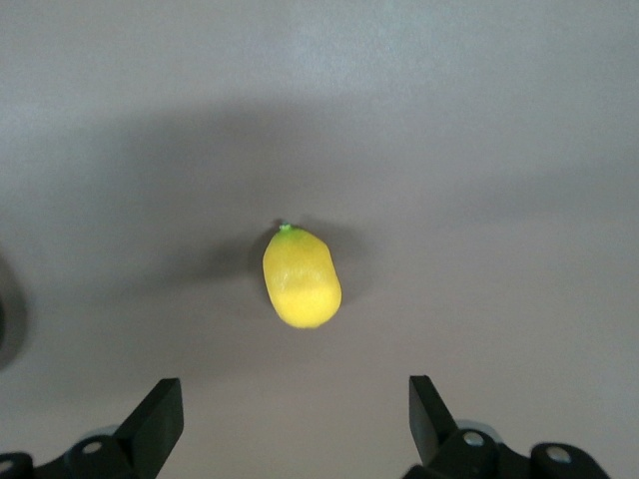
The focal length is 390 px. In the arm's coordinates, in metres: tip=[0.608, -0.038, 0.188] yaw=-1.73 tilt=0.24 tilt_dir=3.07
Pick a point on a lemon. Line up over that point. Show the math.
Lemon: pixel (301, 276)
Going straight down, the gripper lands at: (301, 249)
Gap right in the image ~ 0.000 m
Gap up in the image ~ -0.018 m
Image right, in the arm's axes = (cos(yaw), sin(yaw)) = (cos(-1.73), sin(-1.73)) = (-0.159, -0.987)
Image up, in the arm's axes = (-sin(yaw), cos(yaw)) = (0.987, -0.159)
Move = gap right * image right + gap up * image up = 0.000 * (-0.159, -0.987) + (-0.018) * (0.987, -0.159) = (-0.018, 0.003) m
Target = tip + move = (0.608, -0.038) + (-0.018, 0.003) = (0.590, -0.035) m
Distance to move = sqrt((-0.018)**2 + 0.003**2) = 0.018 m
Lined up before the move (within 0.02 m)? 0.018 < 0.02, so yes
